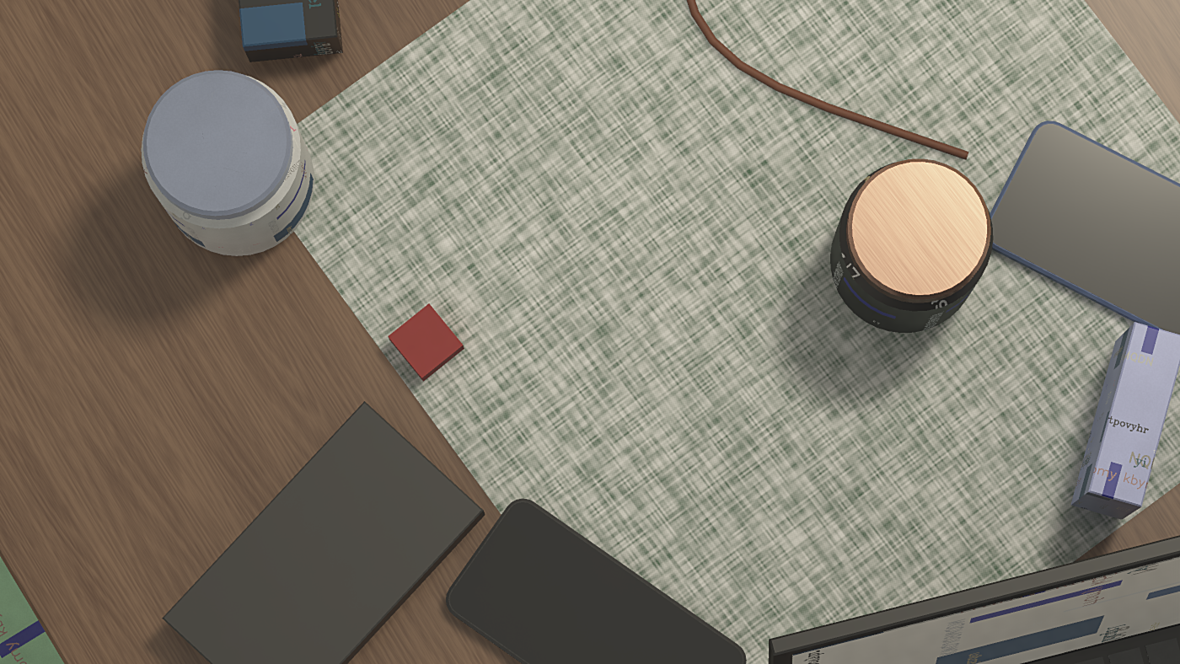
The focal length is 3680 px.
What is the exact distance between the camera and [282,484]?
1856 millimetres

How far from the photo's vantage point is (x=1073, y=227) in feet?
6.112

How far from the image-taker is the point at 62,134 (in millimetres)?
1882

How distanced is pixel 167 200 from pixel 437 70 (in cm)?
17.7

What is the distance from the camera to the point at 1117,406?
1787 millimetres

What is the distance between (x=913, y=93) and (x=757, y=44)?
8.4 cm

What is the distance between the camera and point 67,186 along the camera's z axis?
73.95 inches

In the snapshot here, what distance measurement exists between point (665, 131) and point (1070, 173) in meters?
0.207

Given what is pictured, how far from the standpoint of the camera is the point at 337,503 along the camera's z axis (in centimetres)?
182.7

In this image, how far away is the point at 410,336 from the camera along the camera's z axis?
6.073 feet

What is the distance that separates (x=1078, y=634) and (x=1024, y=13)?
1.073 feet

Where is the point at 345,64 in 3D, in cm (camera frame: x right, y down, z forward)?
(-12.5, -13.7, 188.6)

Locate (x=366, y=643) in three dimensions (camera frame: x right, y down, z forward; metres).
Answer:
(-0.112, 0.156, 1.843)

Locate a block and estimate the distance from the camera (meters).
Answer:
(426, 342), 1.851 meters

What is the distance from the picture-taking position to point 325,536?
1.825 meters
